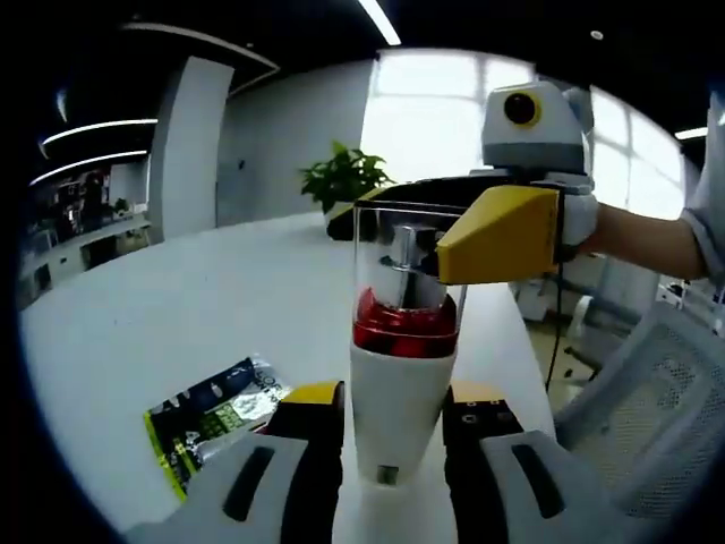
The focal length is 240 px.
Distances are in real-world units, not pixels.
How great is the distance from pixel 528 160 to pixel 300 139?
8.894 feet

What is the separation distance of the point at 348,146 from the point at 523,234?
2.48 meters

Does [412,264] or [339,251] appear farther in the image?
[339,251]

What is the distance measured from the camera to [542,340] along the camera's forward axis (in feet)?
5.71

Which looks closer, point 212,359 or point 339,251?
point 212,359

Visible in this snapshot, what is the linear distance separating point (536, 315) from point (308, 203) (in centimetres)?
260.7

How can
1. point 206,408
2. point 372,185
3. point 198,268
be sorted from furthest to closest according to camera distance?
point 372,185
point 198,268
point 206,408

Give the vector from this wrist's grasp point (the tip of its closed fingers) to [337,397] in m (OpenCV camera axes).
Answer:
(-0.018, -0.001, -0.035)

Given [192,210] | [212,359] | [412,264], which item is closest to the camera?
[412,264]

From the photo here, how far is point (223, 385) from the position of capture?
17.4 centimetres

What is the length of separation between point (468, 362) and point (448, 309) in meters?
0.22

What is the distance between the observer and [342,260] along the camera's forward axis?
1.949 feet

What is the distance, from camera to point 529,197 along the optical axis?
0.203 ft

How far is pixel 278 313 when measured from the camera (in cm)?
32.3

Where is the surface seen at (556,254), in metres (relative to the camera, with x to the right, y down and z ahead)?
(0.064, -0.009, 0.074)

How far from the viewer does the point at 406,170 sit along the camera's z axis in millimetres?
2124

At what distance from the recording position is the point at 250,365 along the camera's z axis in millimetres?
209

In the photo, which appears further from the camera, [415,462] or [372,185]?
[372,185]

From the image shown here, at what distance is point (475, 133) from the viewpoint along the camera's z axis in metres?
1.86

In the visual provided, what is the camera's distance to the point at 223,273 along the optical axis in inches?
16.94

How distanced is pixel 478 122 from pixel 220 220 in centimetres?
335.4

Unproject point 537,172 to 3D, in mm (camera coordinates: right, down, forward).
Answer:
(98, -69, 122)

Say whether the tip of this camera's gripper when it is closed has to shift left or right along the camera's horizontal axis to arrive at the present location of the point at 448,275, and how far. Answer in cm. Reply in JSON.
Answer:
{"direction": "right", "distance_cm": 1.8}

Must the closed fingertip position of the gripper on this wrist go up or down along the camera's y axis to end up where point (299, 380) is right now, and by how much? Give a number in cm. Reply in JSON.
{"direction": "down", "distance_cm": 5.0}

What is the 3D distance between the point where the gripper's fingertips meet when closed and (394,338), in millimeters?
58

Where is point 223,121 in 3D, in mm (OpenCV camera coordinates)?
(-2313, -2225, 2246)

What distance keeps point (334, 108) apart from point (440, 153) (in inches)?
48.10
